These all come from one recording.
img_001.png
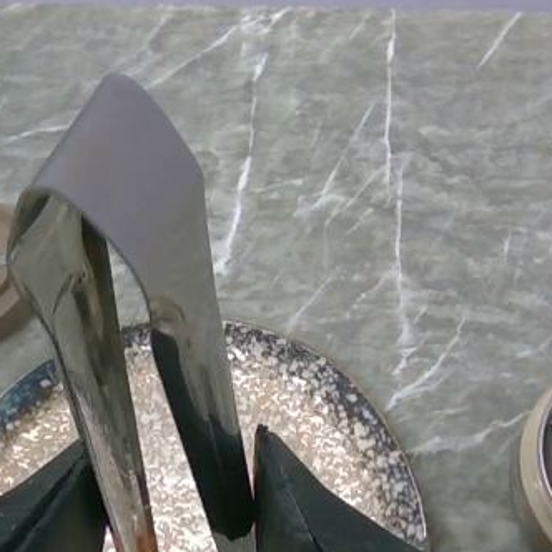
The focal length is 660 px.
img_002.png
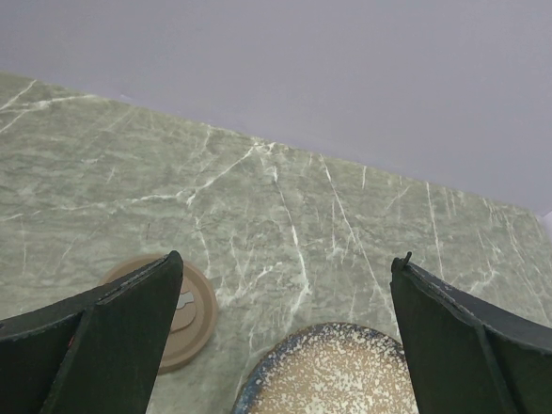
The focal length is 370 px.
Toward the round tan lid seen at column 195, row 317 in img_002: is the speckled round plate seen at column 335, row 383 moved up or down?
Up
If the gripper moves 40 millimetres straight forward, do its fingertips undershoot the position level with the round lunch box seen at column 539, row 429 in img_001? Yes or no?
Yes
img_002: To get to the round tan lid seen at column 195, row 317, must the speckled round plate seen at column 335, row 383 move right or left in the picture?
Left
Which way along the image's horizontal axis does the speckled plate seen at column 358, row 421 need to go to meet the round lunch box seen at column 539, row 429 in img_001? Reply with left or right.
Right
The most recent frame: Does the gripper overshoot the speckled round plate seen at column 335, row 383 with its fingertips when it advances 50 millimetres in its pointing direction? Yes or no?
Yes
